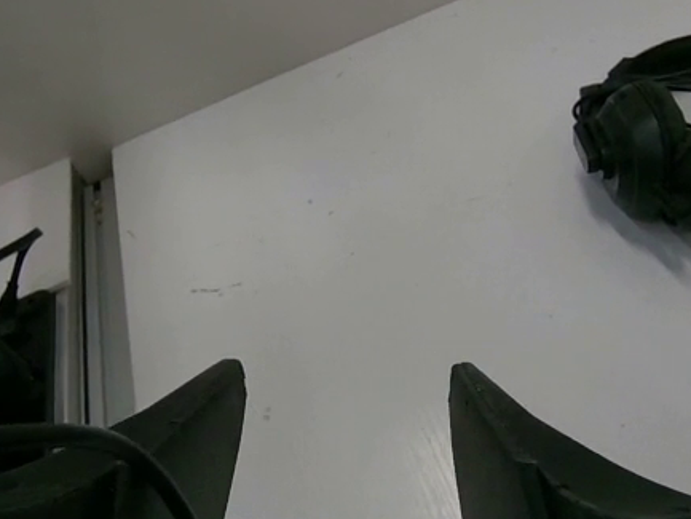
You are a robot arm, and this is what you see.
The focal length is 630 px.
(1) Which of these two is further from the camera: the surface at (313, 115), the surface at (335, 296)?
Solution: surface at (313, 115)
(2) Now determine: the surface at (122, 72) or the surface at (602, 265), which is farther from the camera?
Solution: surface at (122, 72)
(3) Need depth of the surface at (75, 23) from the camera. Give it in cm. Number only.
Solution: 57.2
(4) Please compute the straight-line distance between the surface at (198, 392) and the surface at (313, 115). Give it in cm. Number only.
Solution: 49.0
(5) Which is closest to the camera between the surface at (198, 392) and the surface at (88, 342)?
Solution: surface at (198, 392)
